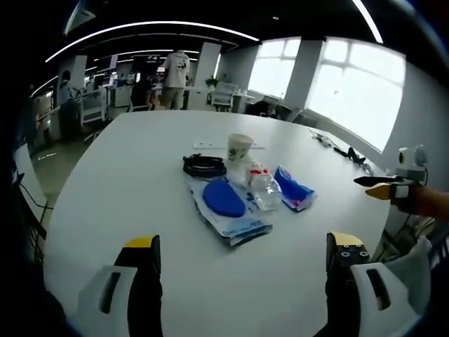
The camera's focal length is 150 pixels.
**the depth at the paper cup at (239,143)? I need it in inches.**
15.8in

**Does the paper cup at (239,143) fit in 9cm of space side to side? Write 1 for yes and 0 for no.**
1

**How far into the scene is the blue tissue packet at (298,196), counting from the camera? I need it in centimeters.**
35.7cm

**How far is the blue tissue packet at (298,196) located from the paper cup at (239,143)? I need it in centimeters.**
21.1cm

